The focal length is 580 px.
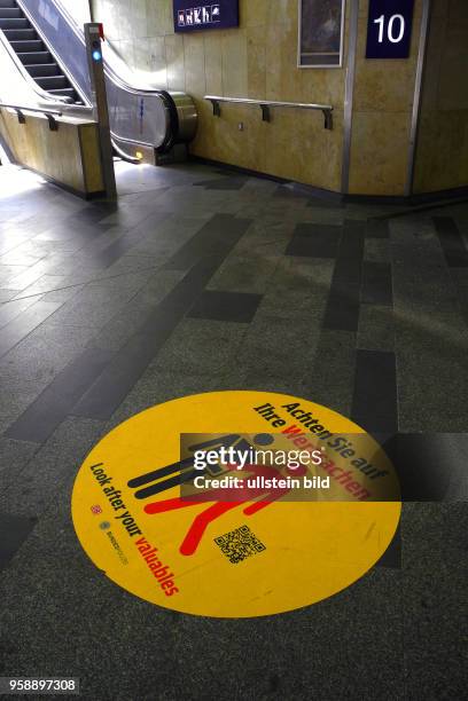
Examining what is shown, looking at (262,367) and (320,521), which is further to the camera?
(262,367)

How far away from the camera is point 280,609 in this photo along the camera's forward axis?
2141 mm

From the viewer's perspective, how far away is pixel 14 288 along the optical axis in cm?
519

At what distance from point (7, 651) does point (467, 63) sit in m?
7.57

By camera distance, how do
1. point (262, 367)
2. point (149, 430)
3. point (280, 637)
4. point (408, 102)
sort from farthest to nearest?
1. point (408, 102)
2. point (262, 367)
3. point (149, 430)
4. point (280, 637)

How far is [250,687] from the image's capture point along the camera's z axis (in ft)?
6.22

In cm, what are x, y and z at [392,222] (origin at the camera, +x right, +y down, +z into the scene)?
(185, -149, 677)

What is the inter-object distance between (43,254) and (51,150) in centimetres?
330

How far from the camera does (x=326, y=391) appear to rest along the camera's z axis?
137 inches

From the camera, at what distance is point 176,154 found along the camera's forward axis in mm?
10172

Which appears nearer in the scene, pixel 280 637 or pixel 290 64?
pixel 280 637

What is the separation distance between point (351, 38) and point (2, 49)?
24.8ft

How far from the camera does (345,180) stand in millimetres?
7445

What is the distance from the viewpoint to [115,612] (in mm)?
2154

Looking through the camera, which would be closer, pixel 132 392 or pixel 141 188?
pixel 132 392

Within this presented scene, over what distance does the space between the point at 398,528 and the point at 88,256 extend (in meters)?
4.43

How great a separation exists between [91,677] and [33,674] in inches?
7.7

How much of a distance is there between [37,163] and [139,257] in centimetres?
454

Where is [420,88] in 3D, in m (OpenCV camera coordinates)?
(2.16, -3.03, 6.74)

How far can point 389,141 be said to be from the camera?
711cm

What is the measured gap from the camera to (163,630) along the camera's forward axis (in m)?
2.08

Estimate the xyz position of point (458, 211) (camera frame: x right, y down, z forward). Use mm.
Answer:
(2770, -1722, 7195)

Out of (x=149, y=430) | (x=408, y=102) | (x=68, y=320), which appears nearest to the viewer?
(x=149, y=430)
